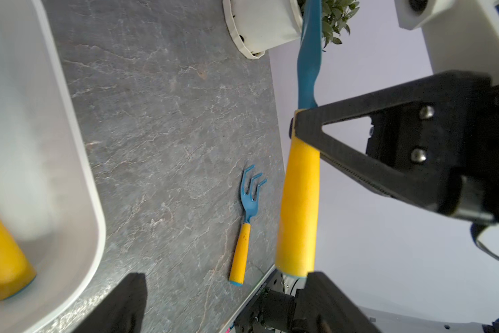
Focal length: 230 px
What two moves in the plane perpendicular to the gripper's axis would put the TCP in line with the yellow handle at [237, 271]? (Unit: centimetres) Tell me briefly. Move 2.8 cm right and 25.7 cm down.
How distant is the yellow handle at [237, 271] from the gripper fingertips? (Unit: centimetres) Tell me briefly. roughly 32.9 cm
